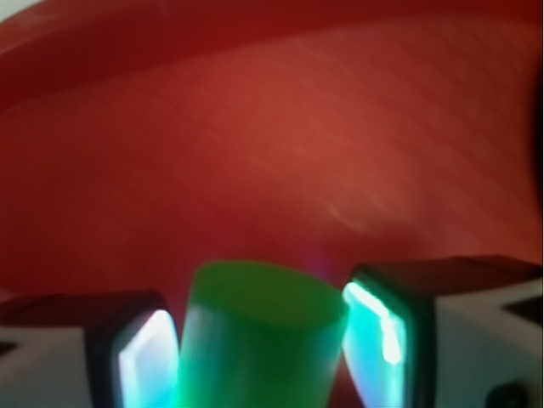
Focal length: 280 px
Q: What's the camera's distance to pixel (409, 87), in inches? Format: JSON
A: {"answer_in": 2.8}
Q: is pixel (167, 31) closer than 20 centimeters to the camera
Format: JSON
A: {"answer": true}
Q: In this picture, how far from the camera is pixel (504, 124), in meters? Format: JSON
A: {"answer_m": 0.072}
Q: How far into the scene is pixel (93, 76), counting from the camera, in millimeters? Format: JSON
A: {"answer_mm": 71}
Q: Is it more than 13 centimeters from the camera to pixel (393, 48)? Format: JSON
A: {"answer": false}
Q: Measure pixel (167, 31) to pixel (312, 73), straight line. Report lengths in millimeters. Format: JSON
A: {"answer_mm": 37}
